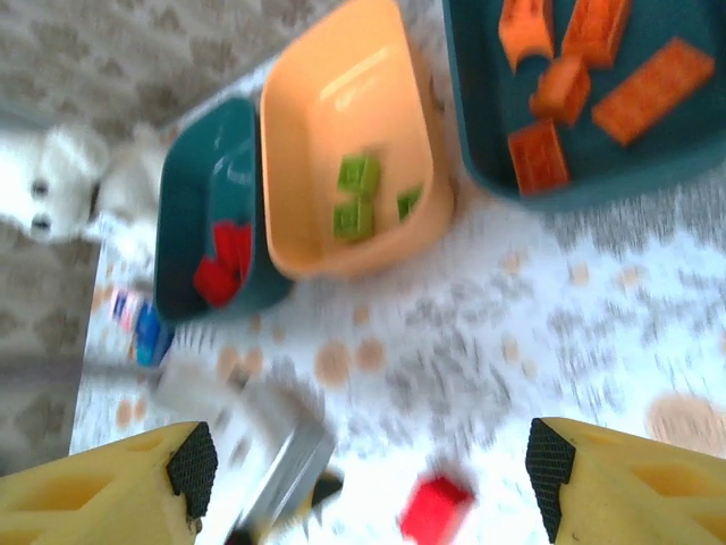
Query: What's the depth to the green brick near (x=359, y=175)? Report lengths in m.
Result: Depth: 0.40 m.
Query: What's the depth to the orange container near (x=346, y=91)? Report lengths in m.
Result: Depth: 0.46 m.
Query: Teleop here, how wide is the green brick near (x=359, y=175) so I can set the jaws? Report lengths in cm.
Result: 4 cm or so.
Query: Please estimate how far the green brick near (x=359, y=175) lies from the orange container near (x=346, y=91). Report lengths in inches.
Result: Around 5 in, point to point.
